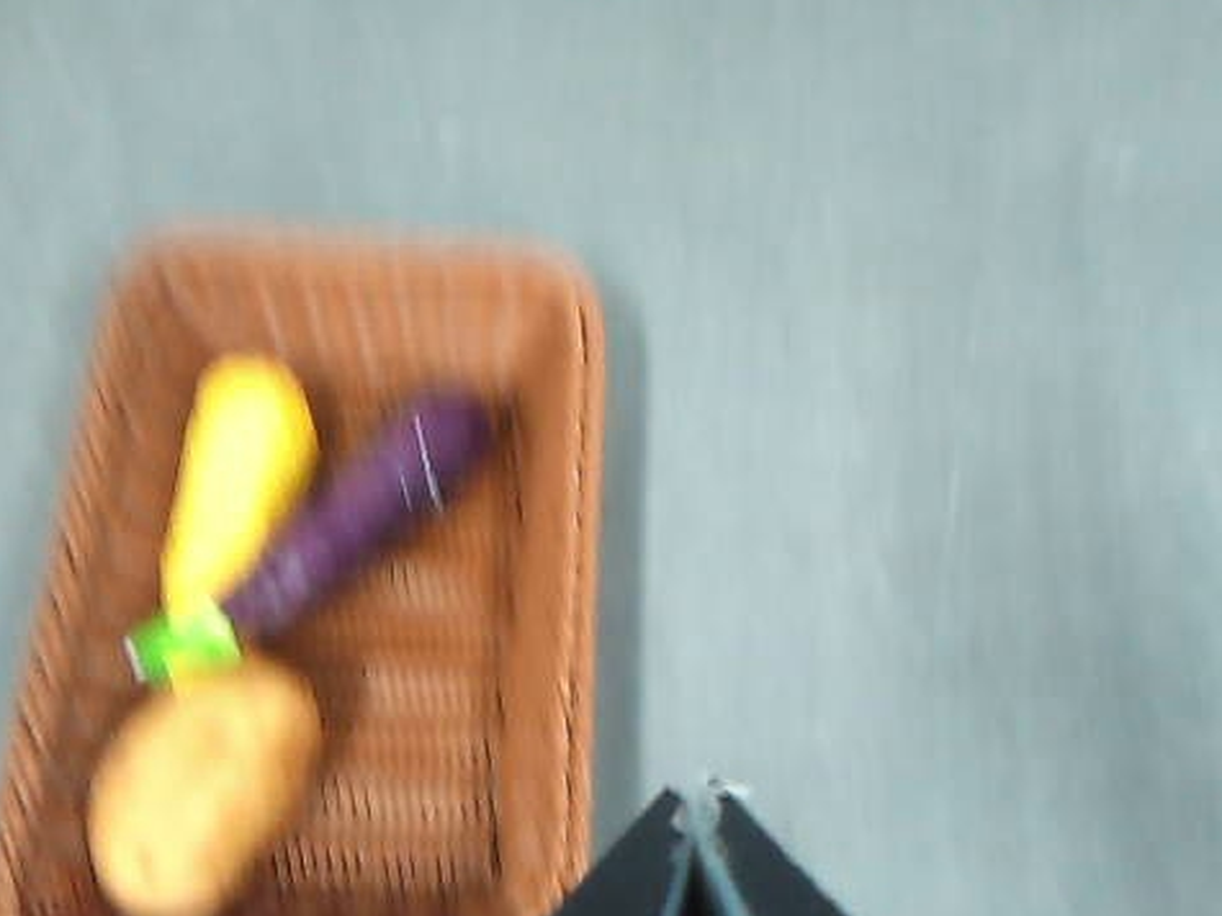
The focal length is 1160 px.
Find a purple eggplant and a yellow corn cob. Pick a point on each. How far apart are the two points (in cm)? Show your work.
Purple eggplant: at (351, 528), depth: about 44.1 cm
Yellow corn cob: at (237, 482), depth: about 44.9 cm
Difference across the image: about 4.9 cm
Depth difference = 44.9 - 44.1 = 0.8 cm
Total distance = sqrt(difference across the image^2 + depth difference^2) = sqrt(4.9^2 + 0.8^2) = 5.0 cm
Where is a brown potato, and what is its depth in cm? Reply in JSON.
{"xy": [201, 796], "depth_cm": 39.0}
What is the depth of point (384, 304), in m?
0.498
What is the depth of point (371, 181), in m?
0.590
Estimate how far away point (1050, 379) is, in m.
0.591
